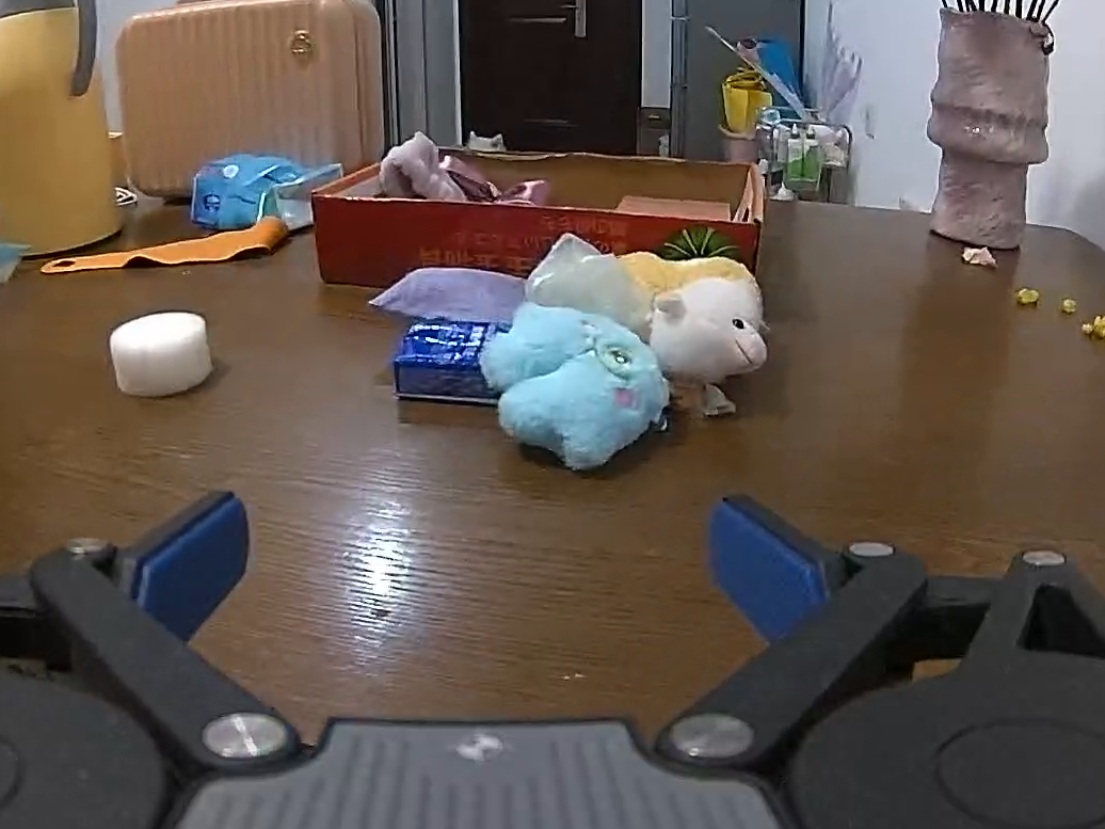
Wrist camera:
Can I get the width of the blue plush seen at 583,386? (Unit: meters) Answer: 0.081 meters
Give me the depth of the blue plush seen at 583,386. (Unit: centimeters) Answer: 36.3 centimeters
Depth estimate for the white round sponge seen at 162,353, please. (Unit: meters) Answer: 0.428 meters
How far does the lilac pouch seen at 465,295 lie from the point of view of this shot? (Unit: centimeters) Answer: 48.4 centimeters
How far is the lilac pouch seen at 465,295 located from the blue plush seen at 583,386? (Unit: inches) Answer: 5.6 inches
